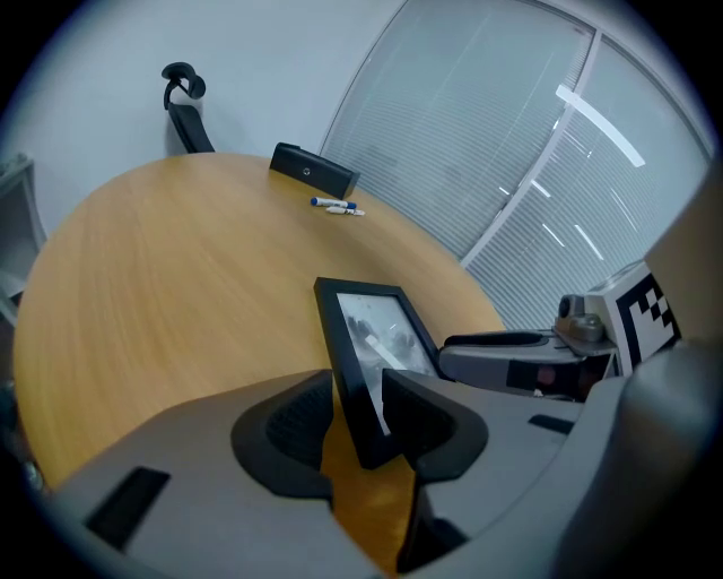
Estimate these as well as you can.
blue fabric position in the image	Not in the image.
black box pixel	(314, 170)
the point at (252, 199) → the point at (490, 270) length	88.9 cm.
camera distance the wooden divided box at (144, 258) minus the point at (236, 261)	Not in this picture.
